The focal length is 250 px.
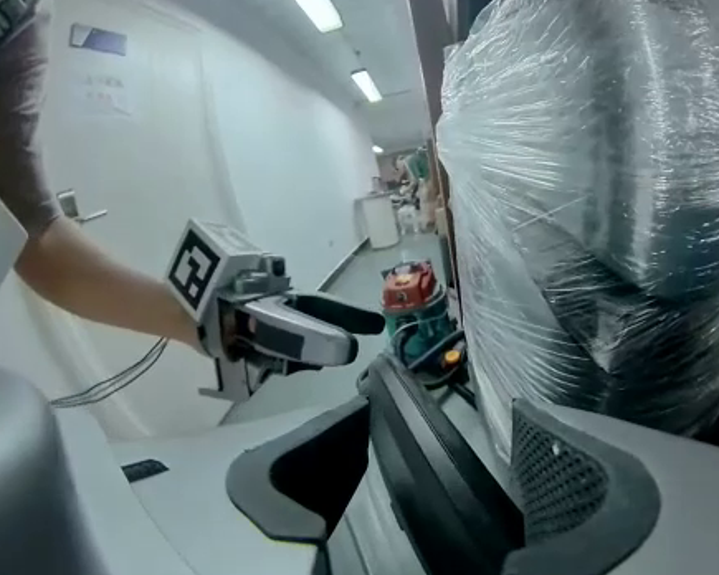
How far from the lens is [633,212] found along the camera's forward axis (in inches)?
5.32

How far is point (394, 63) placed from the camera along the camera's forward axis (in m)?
2.724

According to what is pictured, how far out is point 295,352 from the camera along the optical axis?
0.632ft

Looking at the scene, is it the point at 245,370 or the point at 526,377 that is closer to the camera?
the point at 245,370

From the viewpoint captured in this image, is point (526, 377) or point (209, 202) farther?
point (209, 202)

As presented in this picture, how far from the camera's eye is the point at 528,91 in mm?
188

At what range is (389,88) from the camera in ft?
11.709

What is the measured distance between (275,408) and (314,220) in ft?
5.734

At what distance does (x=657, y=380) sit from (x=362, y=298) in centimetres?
199.8

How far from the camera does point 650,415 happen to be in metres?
0.153

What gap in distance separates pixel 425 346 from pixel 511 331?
0.711 meters

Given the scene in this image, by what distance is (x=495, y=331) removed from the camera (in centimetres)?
39.4

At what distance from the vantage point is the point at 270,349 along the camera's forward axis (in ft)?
0.653

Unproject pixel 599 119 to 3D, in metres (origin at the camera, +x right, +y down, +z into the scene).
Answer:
(0.209, -0.162, 0.133)

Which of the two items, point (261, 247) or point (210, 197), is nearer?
point (210, 197)

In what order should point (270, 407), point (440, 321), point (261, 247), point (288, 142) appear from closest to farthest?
point (440, 321), point (270, 407), point (261, 247), point (288, 142)

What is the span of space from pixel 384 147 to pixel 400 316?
424.2 centimetres

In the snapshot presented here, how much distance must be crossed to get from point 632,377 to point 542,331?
122 mm

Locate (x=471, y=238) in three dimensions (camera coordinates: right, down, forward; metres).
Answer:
(0.214, -0.096, 0.443)

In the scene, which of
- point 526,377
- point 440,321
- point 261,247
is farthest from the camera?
point 261,247

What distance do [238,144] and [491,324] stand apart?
1831 millimetres

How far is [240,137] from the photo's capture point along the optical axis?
1.531 meters

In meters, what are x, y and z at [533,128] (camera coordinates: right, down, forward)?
(0.181, -0.182, 0.202)
